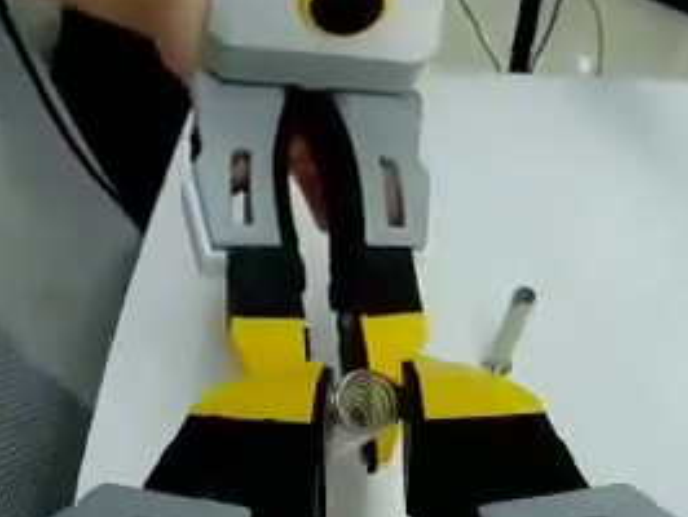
foreground pick, point [552, 295] vs point [681, 171]:
point [552, 295]
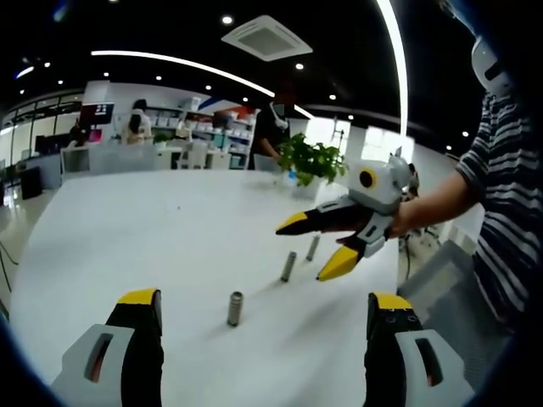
foreground pick, point [185, 293] vs point [229, 190]:
point [185, 293]
